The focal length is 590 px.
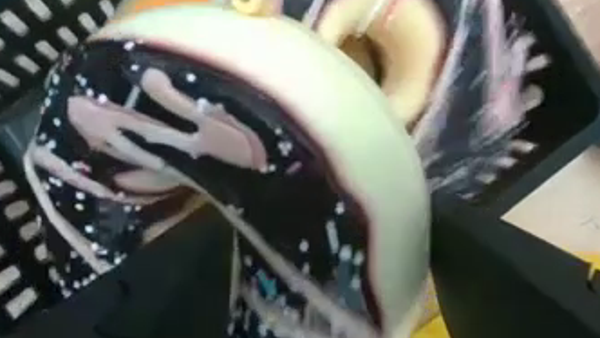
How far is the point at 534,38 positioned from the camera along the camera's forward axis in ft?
0.50

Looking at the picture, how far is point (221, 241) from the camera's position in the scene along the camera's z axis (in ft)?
0.30

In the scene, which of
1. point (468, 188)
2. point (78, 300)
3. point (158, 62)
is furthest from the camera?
point (468, 188)

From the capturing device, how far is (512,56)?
150 mm

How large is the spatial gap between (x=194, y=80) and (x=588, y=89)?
0.360 ft

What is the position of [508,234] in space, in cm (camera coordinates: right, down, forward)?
(3.1, 1.0, 8.9)

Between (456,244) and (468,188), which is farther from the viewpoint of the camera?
(468,188)

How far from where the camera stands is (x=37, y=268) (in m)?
0.16

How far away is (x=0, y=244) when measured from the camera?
0.494 feet

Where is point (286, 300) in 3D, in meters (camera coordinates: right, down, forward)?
(-0.002, 0.022, 0.102)

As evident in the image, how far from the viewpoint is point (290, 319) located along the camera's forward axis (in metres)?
0.10

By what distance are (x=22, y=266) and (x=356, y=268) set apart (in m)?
0.10

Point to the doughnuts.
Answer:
[264,150]

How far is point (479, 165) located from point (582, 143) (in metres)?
0.03

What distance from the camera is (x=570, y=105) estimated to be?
0.16 m

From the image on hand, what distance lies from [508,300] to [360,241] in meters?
0.02

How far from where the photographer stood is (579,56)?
0.15 meters
